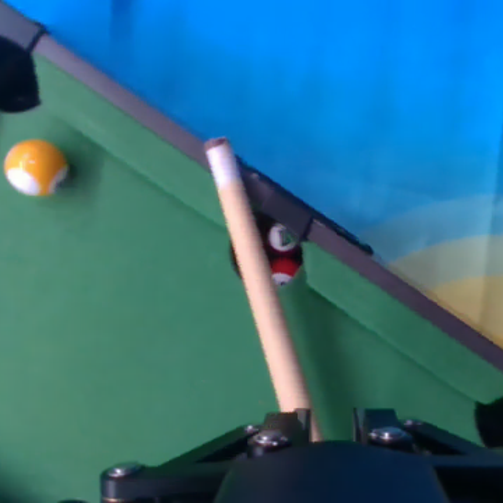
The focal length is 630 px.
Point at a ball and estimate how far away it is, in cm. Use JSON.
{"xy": [37, 168], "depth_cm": 27.2}
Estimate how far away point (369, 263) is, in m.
0.28
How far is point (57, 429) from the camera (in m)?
0.30
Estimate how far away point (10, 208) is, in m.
0.29
